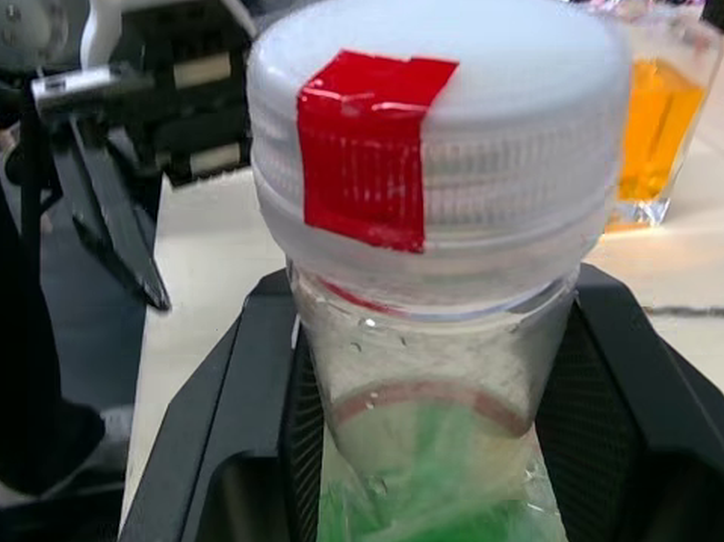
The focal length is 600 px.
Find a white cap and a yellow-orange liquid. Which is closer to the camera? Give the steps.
White cap: pixel (502, 189), depth ≈ 5.4 cm
Yellow-orange liquid: pixel (667, 98), depth ≈ 30.3 cm
Compare the depths: 5.4 < 30.3
Closer: white cap
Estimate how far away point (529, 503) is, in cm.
9.2
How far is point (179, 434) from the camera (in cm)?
6.1
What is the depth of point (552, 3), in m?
0.068
